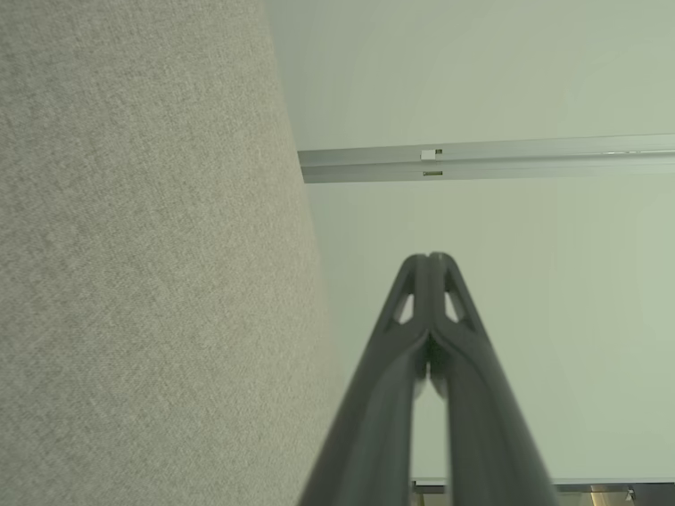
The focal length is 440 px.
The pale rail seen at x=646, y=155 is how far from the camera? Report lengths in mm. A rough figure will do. The camera is 658 millimetres from the pale rail seen at x=646, y=155.
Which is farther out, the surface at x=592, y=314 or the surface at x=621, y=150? Looks like the surface at x=592, y=314.
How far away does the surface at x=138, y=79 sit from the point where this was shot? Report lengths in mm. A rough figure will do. 220 millimetres.
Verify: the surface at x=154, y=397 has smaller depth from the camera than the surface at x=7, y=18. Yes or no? No
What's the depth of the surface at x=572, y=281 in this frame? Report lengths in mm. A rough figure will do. 825 millimetres, roughly.
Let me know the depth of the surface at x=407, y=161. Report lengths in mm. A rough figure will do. The camera is 757 millimetres from the surface at x=407, y=161.
